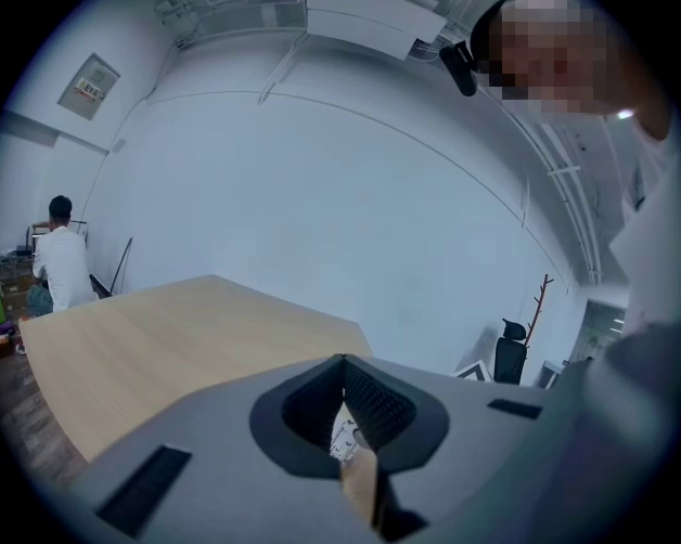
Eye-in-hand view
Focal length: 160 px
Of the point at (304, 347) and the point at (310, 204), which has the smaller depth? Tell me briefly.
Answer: The nearer one is the point at (304, 347).
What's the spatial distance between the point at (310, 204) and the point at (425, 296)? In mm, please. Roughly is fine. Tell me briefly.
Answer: The distance is about 927 millimeters.
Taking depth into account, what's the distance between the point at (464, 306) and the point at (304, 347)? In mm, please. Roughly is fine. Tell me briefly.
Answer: Roughly 1185 millimeters.
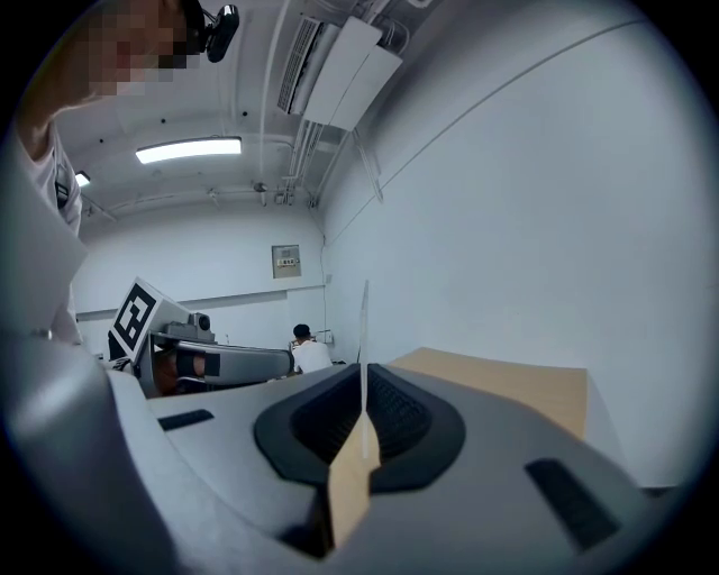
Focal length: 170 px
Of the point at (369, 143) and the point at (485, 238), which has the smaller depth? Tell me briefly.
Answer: The nearer one is the point at (485, 238).
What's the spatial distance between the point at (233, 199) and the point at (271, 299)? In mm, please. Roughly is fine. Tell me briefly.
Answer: The distance is about 1840 millimeters.
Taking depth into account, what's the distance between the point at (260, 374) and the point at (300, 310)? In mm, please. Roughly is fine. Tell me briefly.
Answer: Roughly 2753 millimeters.
